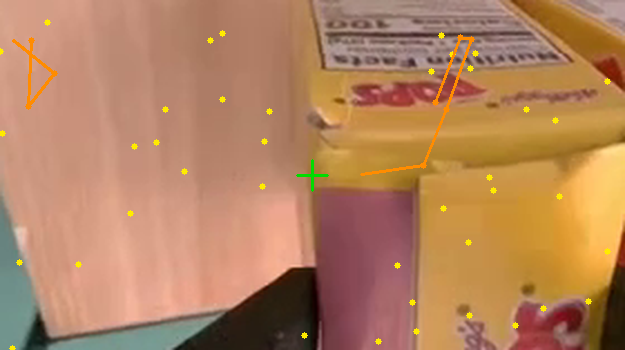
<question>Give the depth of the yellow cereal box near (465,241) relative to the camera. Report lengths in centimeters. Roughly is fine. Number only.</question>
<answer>9</answer>
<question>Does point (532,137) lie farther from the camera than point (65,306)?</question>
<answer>No</answer>
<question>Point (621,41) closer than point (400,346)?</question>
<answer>No</answer>
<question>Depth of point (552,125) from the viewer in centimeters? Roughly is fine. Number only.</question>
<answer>9</answer>
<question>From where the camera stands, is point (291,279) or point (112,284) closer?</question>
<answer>point (291,279)</answer>
